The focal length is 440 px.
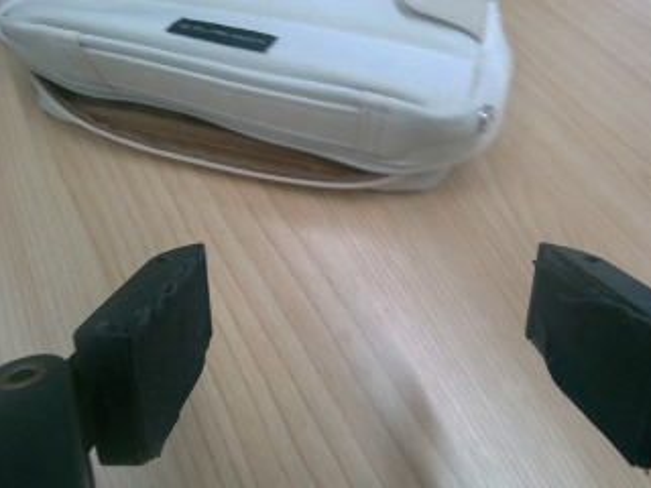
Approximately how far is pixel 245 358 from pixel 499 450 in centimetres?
9.3

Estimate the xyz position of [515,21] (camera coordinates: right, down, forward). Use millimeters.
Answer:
(110, -129, 252)

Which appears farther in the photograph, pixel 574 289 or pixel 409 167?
pixel 409 167

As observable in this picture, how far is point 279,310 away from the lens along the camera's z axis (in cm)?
17.0

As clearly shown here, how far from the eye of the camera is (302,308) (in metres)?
0.171

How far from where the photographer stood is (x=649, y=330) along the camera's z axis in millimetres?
66

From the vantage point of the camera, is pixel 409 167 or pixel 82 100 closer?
pixel 409 167

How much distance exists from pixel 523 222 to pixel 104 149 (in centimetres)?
19.4

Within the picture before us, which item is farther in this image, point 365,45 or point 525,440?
point 365,45

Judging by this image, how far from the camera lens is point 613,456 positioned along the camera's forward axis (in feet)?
0.475

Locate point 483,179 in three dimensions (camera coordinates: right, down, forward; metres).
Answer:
(0.071, -0.029, 0.199)

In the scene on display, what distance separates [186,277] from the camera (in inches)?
3.17

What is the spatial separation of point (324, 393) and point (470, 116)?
11.4 centimetres

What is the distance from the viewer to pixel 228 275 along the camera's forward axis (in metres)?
0.177

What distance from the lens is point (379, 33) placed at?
18.0 cm

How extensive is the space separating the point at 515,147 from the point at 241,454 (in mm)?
176

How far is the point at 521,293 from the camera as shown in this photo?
17.3 cm
